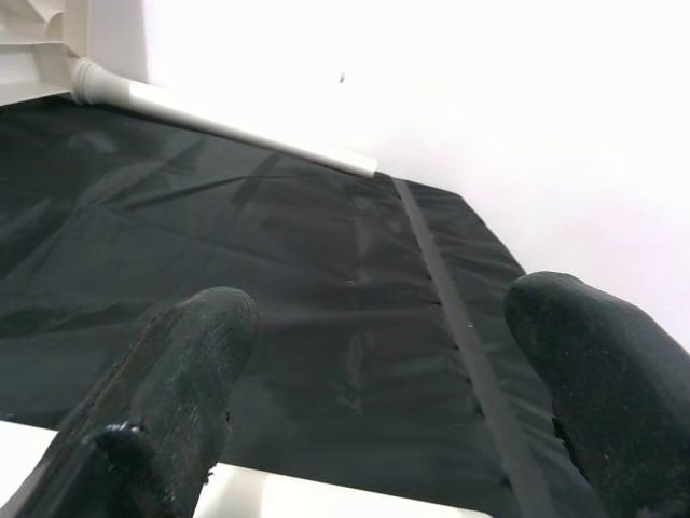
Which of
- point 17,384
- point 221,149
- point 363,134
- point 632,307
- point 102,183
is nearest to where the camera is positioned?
point 632,307

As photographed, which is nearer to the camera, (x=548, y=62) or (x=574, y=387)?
(x=574, y=387)

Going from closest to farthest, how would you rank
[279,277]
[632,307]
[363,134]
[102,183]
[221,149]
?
[632,307] → [279,277] → [102,183] → [221,149] → [363,134]

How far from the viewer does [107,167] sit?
359 millimetres

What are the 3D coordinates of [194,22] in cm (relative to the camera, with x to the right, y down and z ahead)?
(-17.8, -27.2, 52.4)

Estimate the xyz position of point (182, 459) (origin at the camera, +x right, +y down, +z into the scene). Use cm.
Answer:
(-2.4, 3.0, 6.4)

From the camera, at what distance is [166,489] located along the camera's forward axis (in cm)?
6.1

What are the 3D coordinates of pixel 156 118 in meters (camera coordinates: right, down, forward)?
(-0.224, -0.158, 0.525)

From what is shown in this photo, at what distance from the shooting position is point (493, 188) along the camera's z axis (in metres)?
0.60

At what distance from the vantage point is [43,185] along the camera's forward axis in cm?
30.3

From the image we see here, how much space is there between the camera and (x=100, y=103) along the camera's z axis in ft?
1.69

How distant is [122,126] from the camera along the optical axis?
0.46 meters

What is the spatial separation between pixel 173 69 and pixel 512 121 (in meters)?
0.43

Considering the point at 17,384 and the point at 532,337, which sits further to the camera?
the point at 17,384

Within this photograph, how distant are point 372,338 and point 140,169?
255 millimetres

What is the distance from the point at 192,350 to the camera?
6.9cm

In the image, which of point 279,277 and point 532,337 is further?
point 279,277

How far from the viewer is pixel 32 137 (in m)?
0.37

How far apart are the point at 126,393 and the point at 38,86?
49.8cm

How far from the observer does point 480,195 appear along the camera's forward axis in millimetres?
608

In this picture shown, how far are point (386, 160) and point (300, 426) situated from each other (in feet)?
1.49

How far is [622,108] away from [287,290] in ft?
1.73

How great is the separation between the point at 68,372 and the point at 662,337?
0.641 feet
